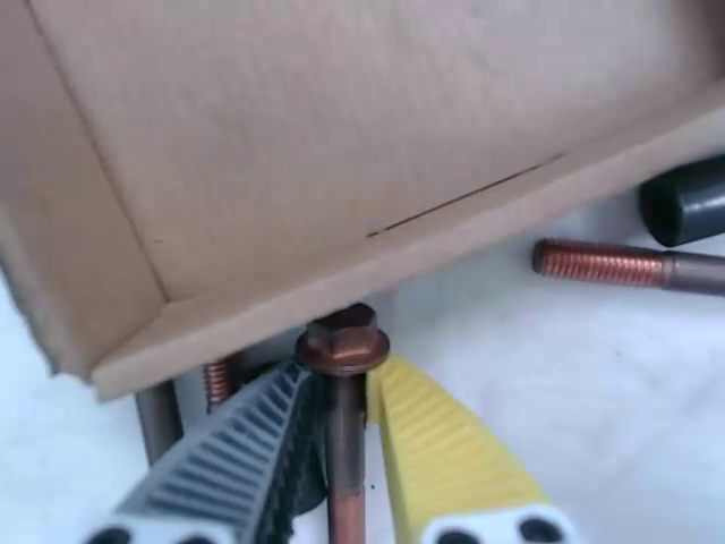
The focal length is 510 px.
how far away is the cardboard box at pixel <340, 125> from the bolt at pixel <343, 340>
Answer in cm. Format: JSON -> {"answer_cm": 5.4}
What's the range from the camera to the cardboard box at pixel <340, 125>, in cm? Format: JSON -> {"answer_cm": 12.8}
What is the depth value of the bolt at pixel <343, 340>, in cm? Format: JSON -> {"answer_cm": 11.0}
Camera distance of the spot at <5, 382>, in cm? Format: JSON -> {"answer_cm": 14.7}
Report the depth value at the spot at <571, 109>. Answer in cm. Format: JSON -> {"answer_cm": 12.6}
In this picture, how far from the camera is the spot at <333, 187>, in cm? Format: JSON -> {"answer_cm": 13.0}
